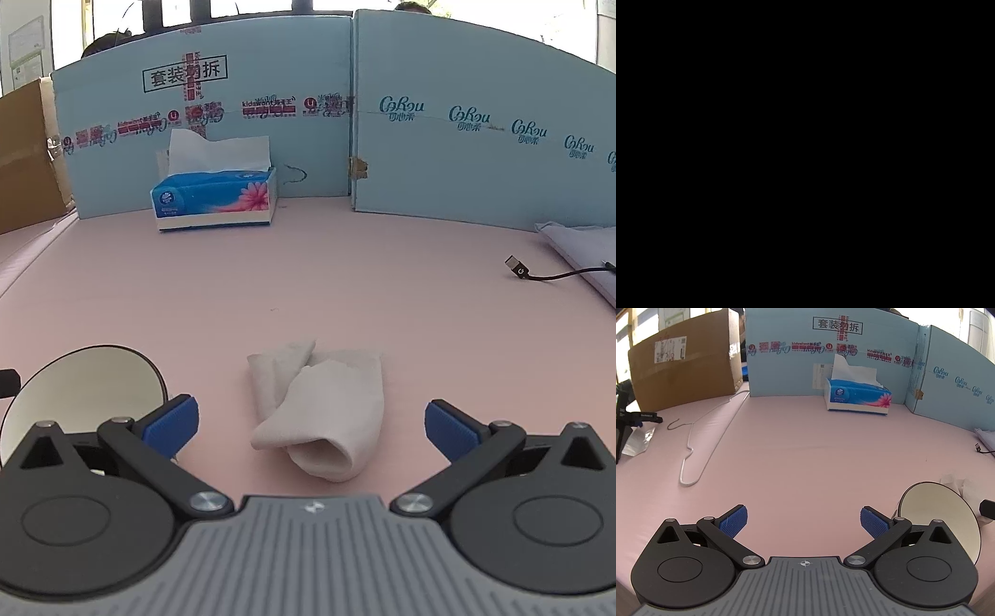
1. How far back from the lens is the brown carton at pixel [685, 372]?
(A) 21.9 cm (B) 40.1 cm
(B)
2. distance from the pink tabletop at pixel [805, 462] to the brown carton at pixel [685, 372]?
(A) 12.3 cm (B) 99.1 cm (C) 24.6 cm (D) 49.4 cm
(D)
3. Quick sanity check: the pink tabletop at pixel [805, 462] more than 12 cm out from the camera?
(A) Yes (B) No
(A)
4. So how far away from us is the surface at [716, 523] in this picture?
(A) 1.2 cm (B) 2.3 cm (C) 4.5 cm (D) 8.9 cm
(D)
